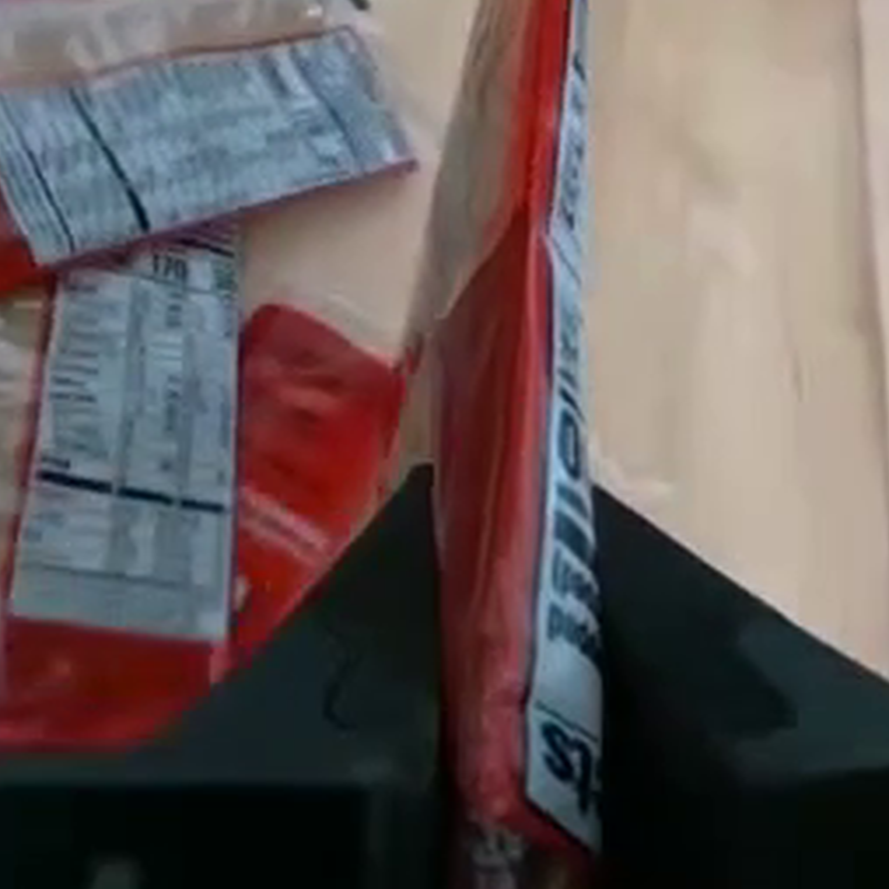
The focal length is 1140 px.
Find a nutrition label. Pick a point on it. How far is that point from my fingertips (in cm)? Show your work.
Where the fingertips would meet: at (511, 503), depth ~ 10.9 cm
Nutrition label: at (120, 568), depth ~ 20.0 cm
Ahead = object depth - fingertip depth = 20.0 - 10.9 = 9.1 cm
Right of the fingertips ~ -6.0 cm
Down from the fingertips ~ 2.7 cm
Distance = sqrt(ahead**2 + right**2 + down**2) = sqrt(9.1**2 + (-6.0)**2 + 2.7**2) = 11.2 cm
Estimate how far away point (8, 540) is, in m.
0.195
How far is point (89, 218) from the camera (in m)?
0.231
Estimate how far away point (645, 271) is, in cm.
31.6
